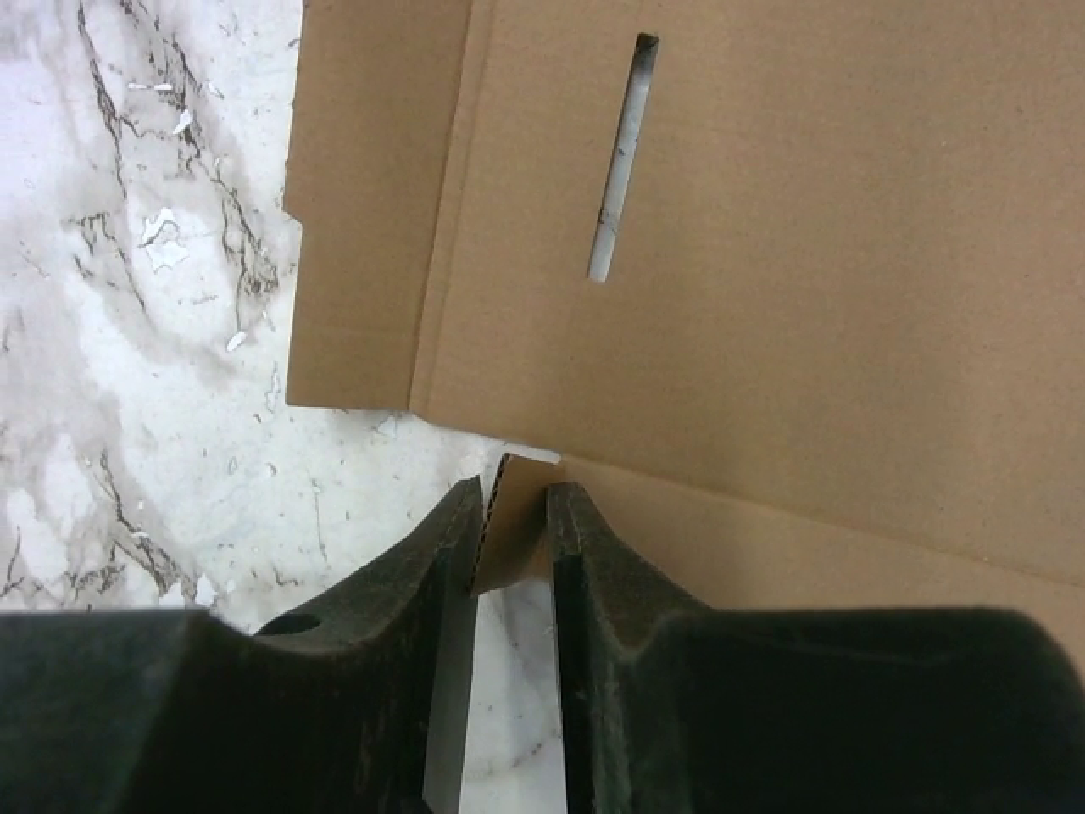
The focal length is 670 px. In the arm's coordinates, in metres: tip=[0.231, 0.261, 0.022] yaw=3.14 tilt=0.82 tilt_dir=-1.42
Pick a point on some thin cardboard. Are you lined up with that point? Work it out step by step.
Thin cardboard: at (816, 390)
Where the gripper would land if lowered vertically: (515, 492)
Gap right in the picture ≈ 0.066 m
Gap up in the picture ≈ 0.022 m
Picture right, in the arm's axes = (cos(yaw), sin(yaw)) = (cos(3.14), sin(3.14)) = (-1.000, 0.002)
Picture up, in the arm's axes = (-sin(yaw), cos(yaw)) = (-0.002, -1.000)
Move = gap right × picture right + gap up × picture up = 0.066 × (-1.000, 0.002) + 0.022 × (-0.002, -1.000) = (-0.066, -0.022) m
New position = tip + move = (0.231, 0.261) + (-0.066, -0.022) = (0.165, 0.239) m
Distance to move = √((-0.066)² + (-0.022)²) = 0.070 m
Lined up (within 0.02 m)? 0.070 ≥ 0.02, so no
